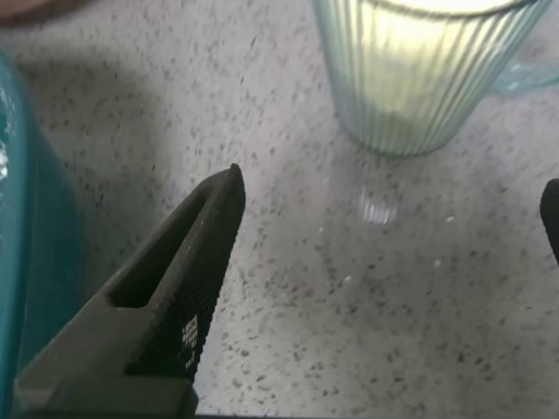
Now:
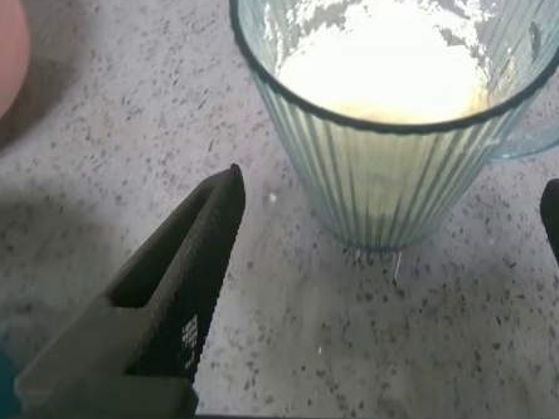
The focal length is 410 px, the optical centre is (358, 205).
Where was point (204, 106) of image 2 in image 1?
[252, 4]
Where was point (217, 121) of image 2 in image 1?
[262, 20]
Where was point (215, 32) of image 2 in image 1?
out of view
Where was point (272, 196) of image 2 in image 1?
[301, 95]
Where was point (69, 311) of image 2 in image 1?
[116, 161]
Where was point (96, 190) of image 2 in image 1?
[147, 63]
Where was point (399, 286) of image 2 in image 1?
[400, 190]
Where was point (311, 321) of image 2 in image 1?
[319, 205]
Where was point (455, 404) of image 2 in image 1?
[428, 293]
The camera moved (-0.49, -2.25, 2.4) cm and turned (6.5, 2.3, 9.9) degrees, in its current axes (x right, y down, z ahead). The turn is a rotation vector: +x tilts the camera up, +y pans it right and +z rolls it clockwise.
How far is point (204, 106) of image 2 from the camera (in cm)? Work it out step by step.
Match in image 1: (252, 4)
Lens distortion: small
With the camera's turn undone = (252, 4) rotated by (-6.5, -2.3, -9.9) degrees = (211, 78)
Parallax in y = 78 − 106 = -28 px
Pixels from centre = 78 − 205 = -127 px
Depth = (focal length × move down − pixels from centre × move ahead) ÷ parallax = (410 × (-2.25) − (-127) × 2.4) ÷ (-28) = (-922.5 − (-304.8)) ÷ (-28) = -617.7 ÷ (-28) = 22.1 cm
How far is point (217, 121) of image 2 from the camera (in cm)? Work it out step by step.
Match in image 1: (262, 20)
Lens distortion: small
With the camera's turn undone = (262, 20) rotated by (-6.5, -2.3, -9.9) degrees = (223, 91)
Parallax in y = 91 − 121 = -30 px
Pixels from centre = 91 − 205 = -114 px
Depth = (focal length × move down − pixels from centre × move ahead) ÷ parallax = (410 × (-2.25) − (-114) × 2.4) ÷ (-30) = (-922.5 − (-273.6)) ÷ (-30) = -648.9 ÷ (-30) = 21.6 cm
